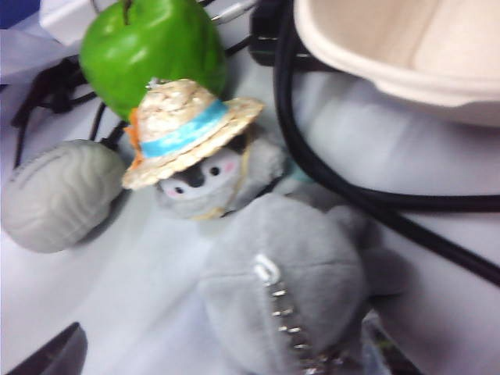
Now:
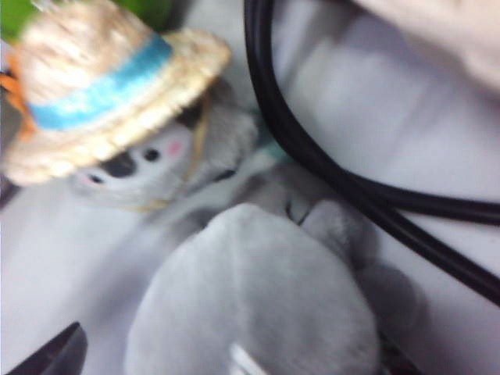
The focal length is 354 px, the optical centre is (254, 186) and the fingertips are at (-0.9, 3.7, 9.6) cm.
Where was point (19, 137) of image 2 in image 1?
[130, 169]
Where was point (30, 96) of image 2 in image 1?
[144, 138]
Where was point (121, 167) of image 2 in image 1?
[196, 179]
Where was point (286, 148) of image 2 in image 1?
[306, 172]
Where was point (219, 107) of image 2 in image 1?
[258, 141]
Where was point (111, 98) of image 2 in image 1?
[192, 134]
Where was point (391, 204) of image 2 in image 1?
[387, 206]
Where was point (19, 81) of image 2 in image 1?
[137, 130]
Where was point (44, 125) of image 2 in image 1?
[151, 155]
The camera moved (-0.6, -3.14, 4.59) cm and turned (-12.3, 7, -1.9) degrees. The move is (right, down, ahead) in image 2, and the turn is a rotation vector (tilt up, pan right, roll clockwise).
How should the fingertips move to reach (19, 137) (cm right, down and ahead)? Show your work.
In image 1: (130, 169)
Lens distortion: small
Corrected for the turn = (130, 169) rotated by (12.3, -7, 1.9) degrees = (75, 82)
Parallax in x = 75 - 19 = 56 px
Pixels from centre = 75 - 254 = -179 px
Depth = (focal length * move right - pixels from centre * move ahead) / parallax = (354 * (-0.6) - (-179) * 4.59) / 56 = (-212.4 - (-821.61)) / 56 = 609.21 / 56 = 10.9 cm
Right of the camera = (x - centre x) * depth / focal length = (19 - 254) * 10.9 / 354 = -7.2 cm
Down from the camera = (y - centre y) * depth / focal length = (137 - 186) * 10.9 / 354 = -1.5 cm
Offset = (right, down, depth) - fingertips = (-7.2, -1.5, 10.9) - (-0.9, 3.7, 9.6) = (-6.3, -5.2, 1.3) cm
Between the fingers? no
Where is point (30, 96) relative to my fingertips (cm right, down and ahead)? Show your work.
In image 1: (144, 138)
Lens distortion: small
Corrected for the turn = (144, 138) rotated by (12.3, -7, 1.9) degrees = (89, 48)
Parallax in x = 89 - 30 = 59 px
Pixels from centre = 89 - 254 = -165 px
Depth = (focal length * move right - pixels from centre * move ahead) / parallax = (354 * (-0.6) - (-165) * 4.59) / 59 = (-212.4 - (-757.35)) / 59 = 544.95 / 59 = 9.2 cm
Right of the camera = (x - centre x) * depth / focal length = (30 - 254) * 9.2 / 354 = -5.8 cm
Down from the camera = (y - centre y) * depth / focal length = (96 - 186) * 9.2 / 354 = -2.3 cm
Offset = (right, down, depth) - fingertips = (-5.8, -2.3, 9.2) - (-0.9, 3.7, 9.6) = (-4.9, -6.0, -0.4) cm
Between the fingers? no
